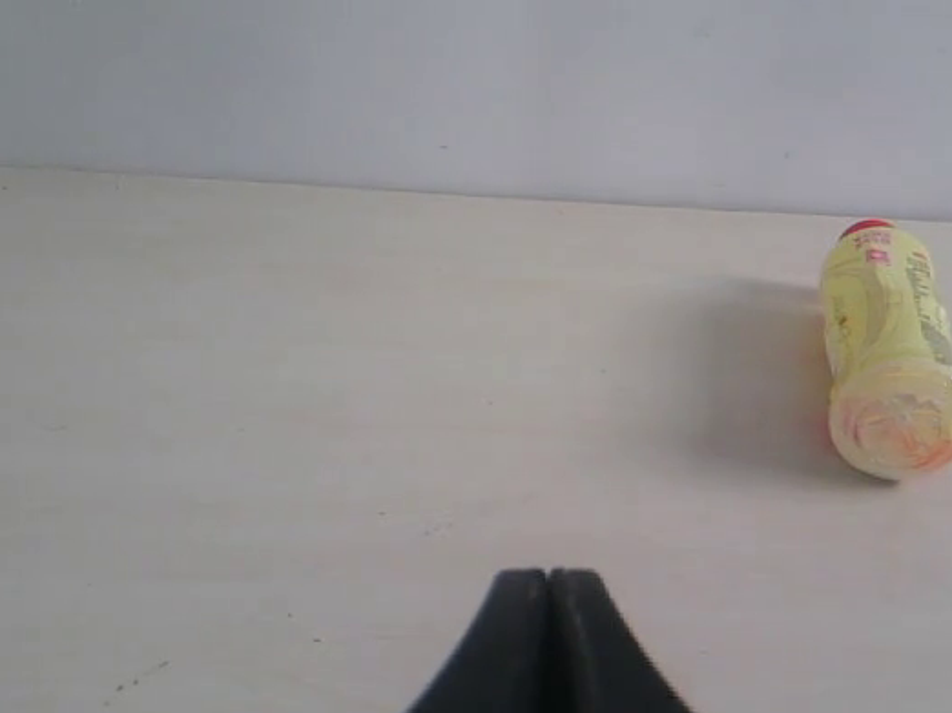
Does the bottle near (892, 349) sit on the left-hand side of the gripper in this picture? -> nope
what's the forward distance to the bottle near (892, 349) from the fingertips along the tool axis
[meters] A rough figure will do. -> about 0.27 meters
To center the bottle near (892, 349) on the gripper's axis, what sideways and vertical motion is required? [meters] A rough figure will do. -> 0.15 meters right and 0.05 meters down
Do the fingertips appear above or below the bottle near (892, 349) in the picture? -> below
